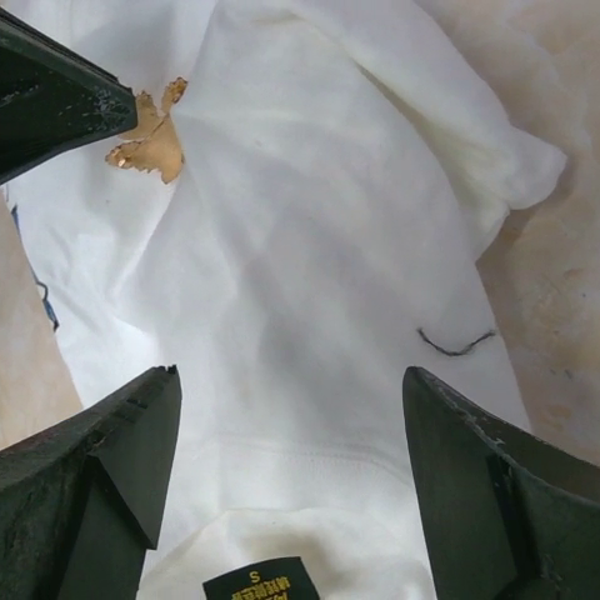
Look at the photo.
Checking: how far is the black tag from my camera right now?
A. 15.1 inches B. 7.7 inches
B

